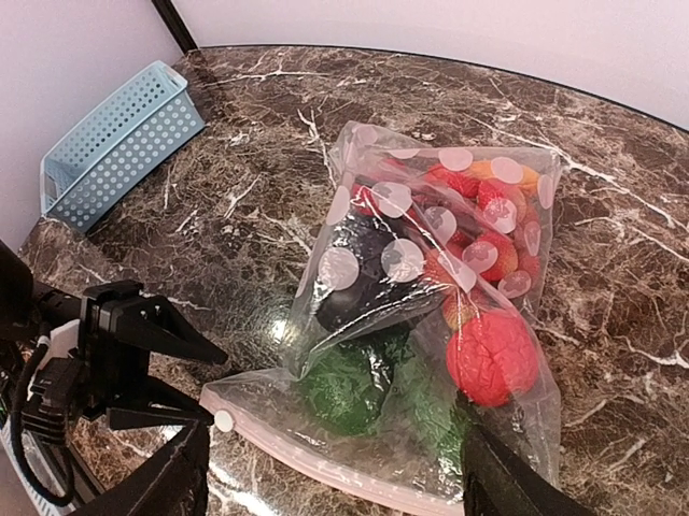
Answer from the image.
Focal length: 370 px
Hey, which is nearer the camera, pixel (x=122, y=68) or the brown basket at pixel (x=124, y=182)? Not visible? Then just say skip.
skip
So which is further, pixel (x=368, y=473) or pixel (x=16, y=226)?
Pixel (x=16, y=226) is farther.
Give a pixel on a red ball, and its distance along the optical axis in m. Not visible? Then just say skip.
(x=492, y=356), 0.203 m
